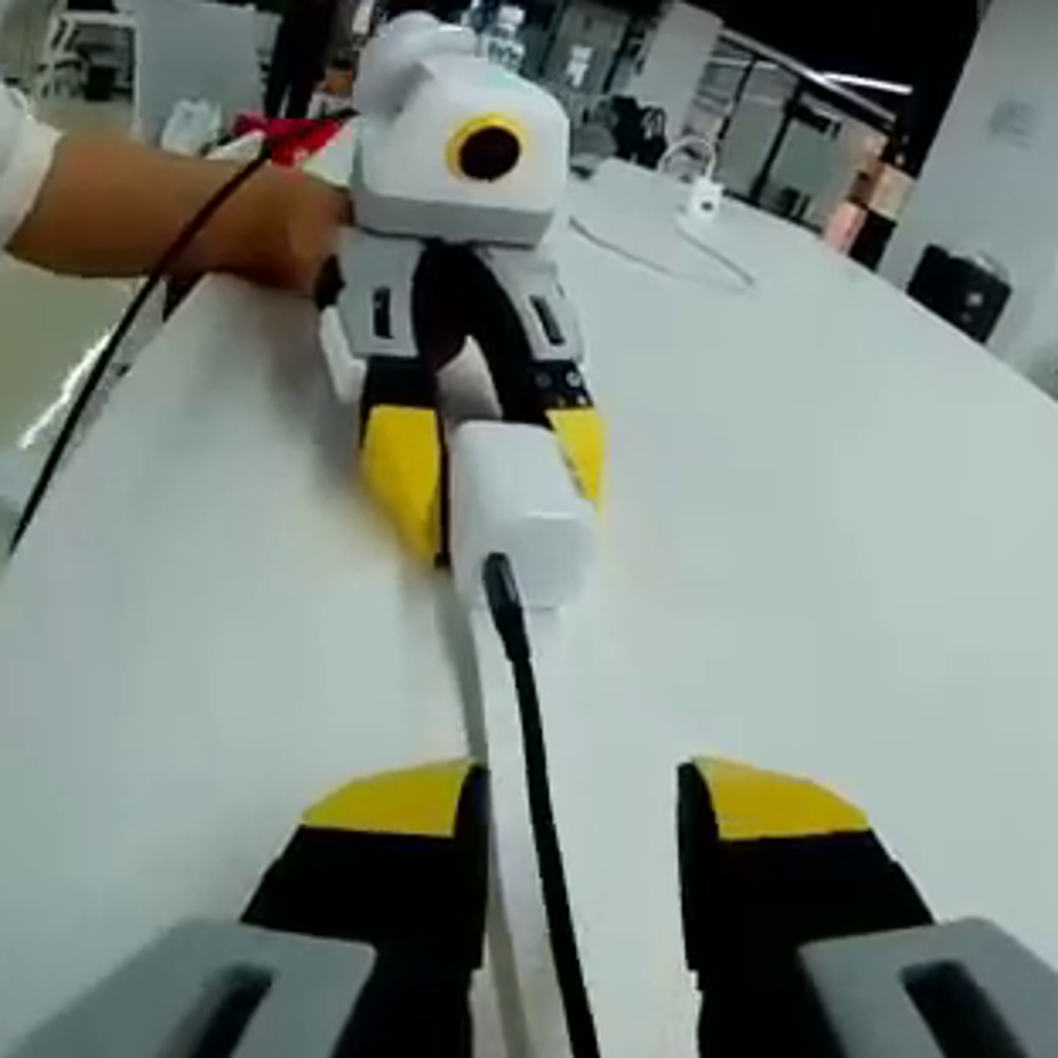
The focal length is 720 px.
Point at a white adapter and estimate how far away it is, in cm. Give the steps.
Position in the image: (523, 510)
Edges: (449, 515), (591, 515)
Size in the image = 591 − 449 = 142 px
True size ≈ 3.9 cm
Distance = focal length × true size / size in the image = 720 × 3.9 / 142 = 19.8 cm
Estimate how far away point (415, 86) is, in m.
0.242
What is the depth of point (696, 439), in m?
0.357
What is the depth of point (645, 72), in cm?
561.1
